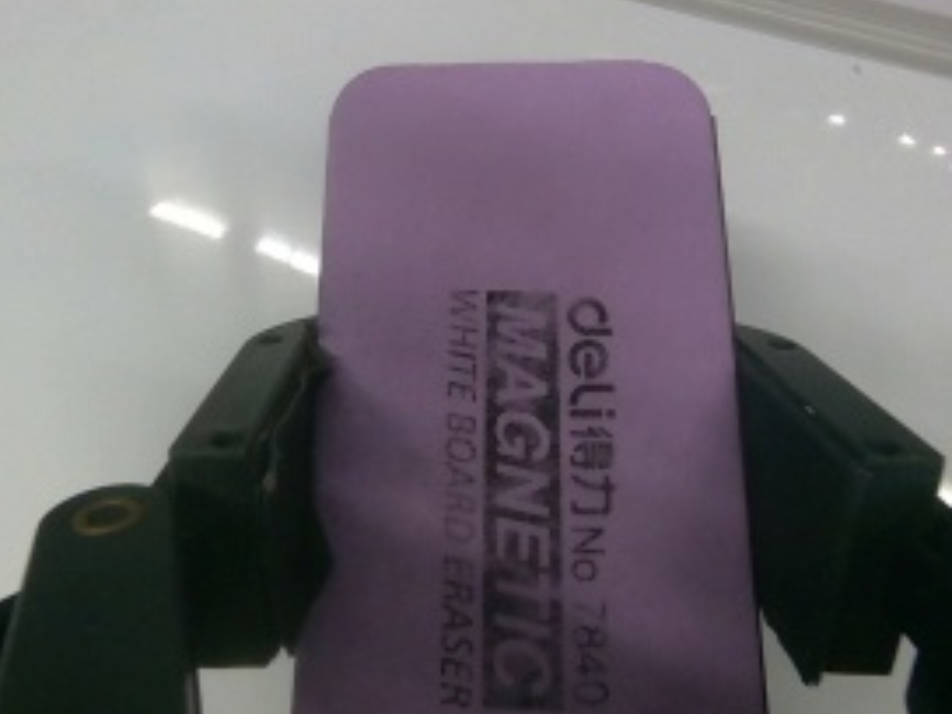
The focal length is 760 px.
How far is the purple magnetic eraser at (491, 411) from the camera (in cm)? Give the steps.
Physical size ≈ 4.5 cm
Endpoints: (320, 411), (733, 411)
Apparent size = 733 - 320 = 413 px
Distance = focal length · physical size / apparent size = 760 · 4.5 / 413 = 8.3 cm
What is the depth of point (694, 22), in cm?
19.1
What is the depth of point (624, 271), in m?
0.086
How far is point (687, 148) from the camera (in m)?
0.088
